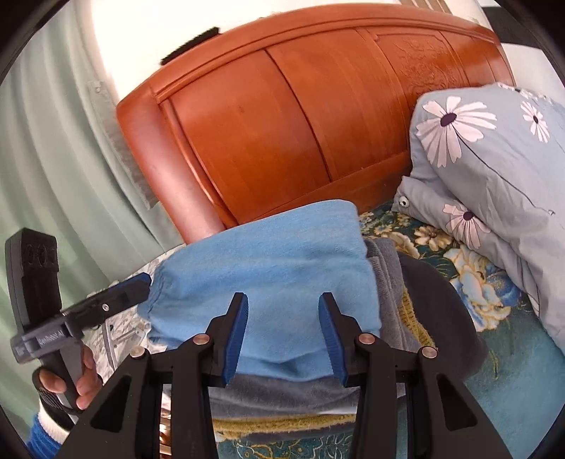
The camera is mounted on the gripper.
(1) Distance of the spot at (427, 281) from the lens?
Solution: About 23.1 centimetres from the camera.
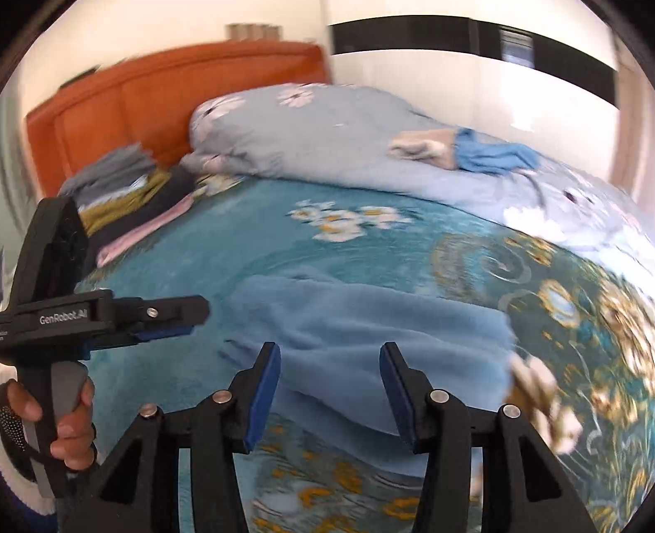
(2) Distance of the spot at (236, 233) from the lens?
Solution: About 44.4 centimetres from the camera.
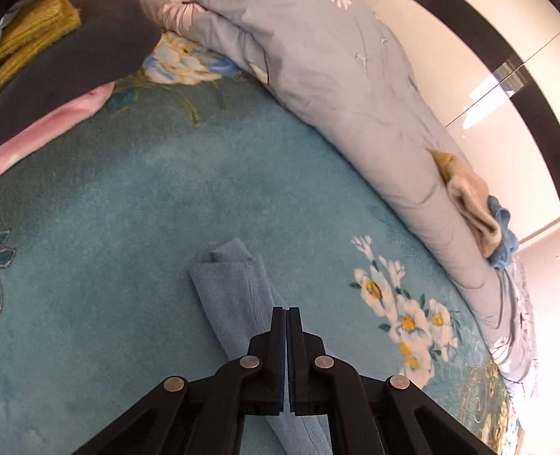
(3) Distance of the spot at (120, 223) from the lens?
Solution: About 14.1 centimetres from the camera.
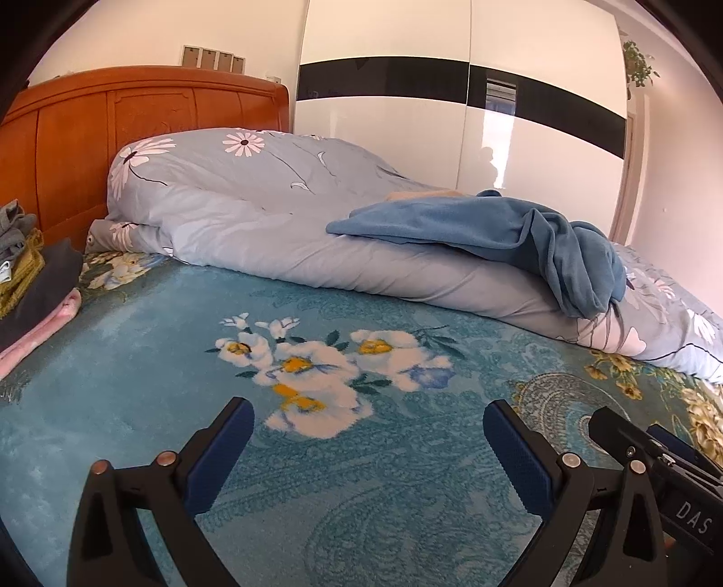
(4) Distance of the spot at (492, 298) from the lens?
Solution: About 30.2 centimetres from the camera.
